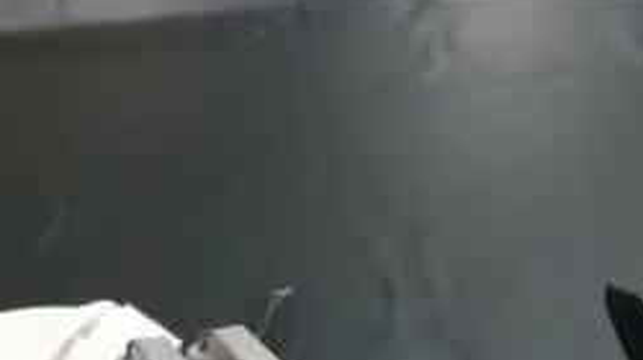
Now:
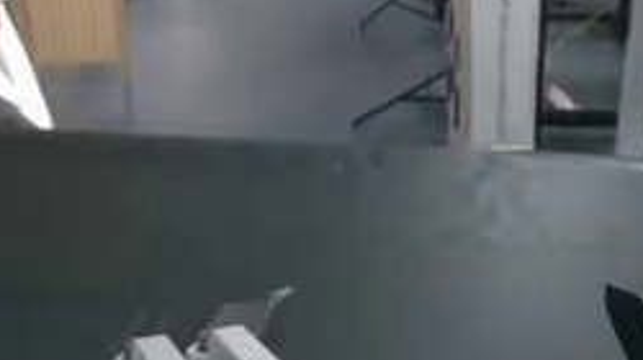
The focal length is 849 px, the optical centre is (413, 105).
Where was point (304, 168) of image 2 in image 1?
[226, 38]
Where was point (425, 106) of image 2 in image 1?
out of view
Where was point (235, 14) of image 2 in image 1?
out of view
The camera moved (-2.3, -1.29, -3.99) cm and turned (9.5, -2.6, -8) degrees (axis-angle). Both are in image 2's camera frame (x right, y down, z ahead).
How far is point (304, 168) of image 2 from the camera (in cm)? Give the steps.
Same point in image 1: (226, 38)
Lens distortion: small
Corrected for the turn = (226, 38) rotated by (-9.5, 2.6, 8) degrees = (267, 156)
Parallax in x = 267 - 304 = -37 px
Pixels from centre = 267 - 413 = -146 px
Depth = (focal length · move right - pixels from centre · move ahead) / parallax = (849 · (-2.3) - (-146) · (-3.99)) / (-37) = (-1952.7 - 582.54) / (-37) = -2535.24 / (-37) = 68.5 cm
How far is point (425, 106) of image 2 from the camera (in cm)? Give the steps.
Same point in image 1: out of view, so can't triangulate
Estimated depth ≈ 281.5 cm
